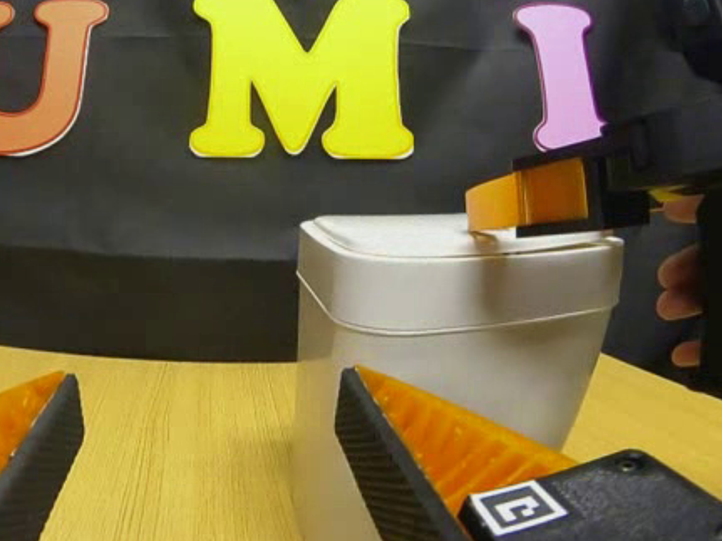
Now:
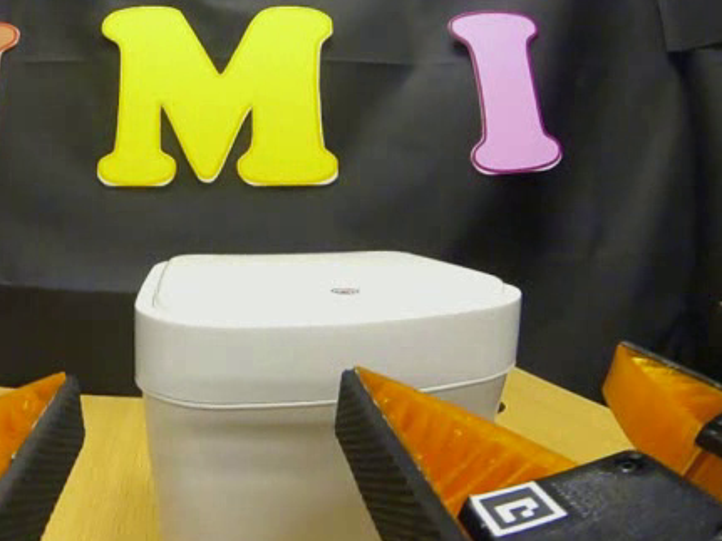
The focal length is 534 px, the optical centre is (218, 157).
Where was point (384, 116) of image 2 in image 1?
[455, 97]
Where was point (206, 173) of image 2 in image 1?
[293, 146]
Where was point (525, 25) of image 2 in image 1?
[581, 17]
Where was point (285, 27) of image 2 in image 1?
[366, 11]
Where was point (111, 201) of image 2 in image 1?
[201, 172]
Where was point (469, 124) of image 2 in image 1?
[531, 106]
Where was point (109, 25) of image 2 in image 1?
[200, 4]
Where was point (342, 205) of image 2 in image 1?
[417, 178]
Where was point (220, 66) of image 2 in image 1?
[306, 45]
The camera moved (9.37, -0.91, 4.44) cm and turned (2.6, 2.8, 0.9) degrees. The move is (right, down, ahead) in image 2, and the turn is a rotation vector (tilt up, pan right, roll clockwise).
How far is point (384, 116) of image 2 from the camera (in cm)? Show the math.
In image 1: (455, 97)
Lens distortion: too large to triangulate
Depth by eye: about 79.9 cm
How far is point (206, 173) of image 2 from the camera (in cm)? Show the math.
In image 1: (293, 146)
Lens distortion: small
With the camera's turn undone = (293, 146) rotated by (-2.6, -2.8, -0.9) degrees = (267, 169)
Shift in x = 267 - 206 = 61 px
Pixels from centre = 267 - 218 = 49 px
Depth = (focal length * move right - pixels from centre * move ahead) / shift = (534 * 9.37 - 49 * 4.44) / 61 = (5003.58 - 217.56) / 61 = 4786.02 / 61 = 78.5 cm
